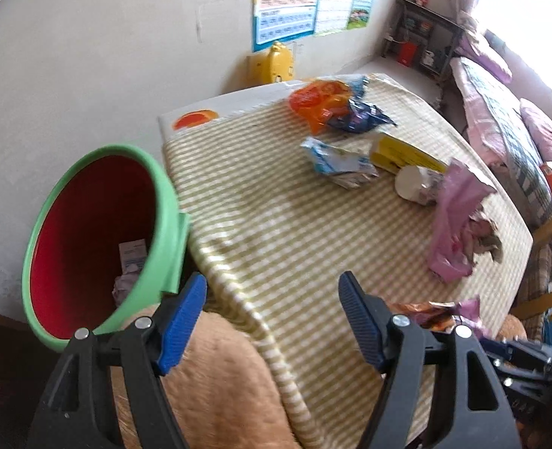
Input: At what distance from the camera does point <268, 128> appear? I need it in inches. Roughly is fine. Digits only.
Output: 12
Input: Given point <401, 126> and point <374, 292>, return the one farther from the camera.
Output: point <401, 126>
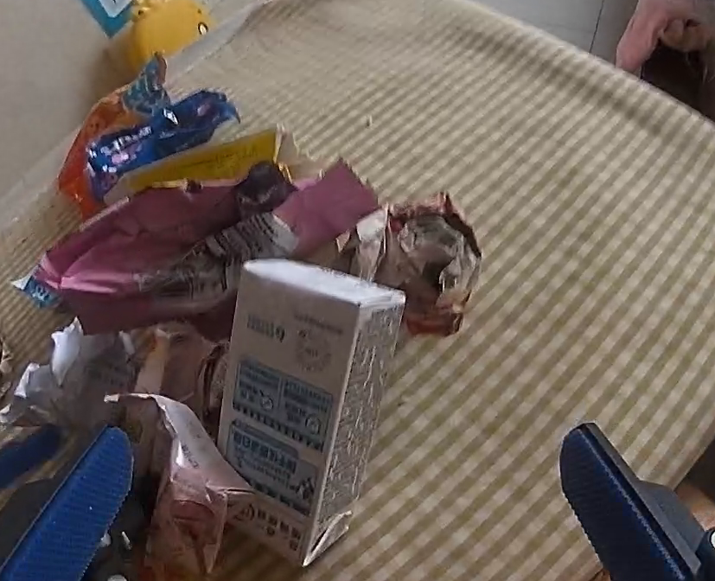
Input: At what distance from the camera does point <623, 354> appear? I need it in inches. Roughly is fine. Digits only.
Output: 9
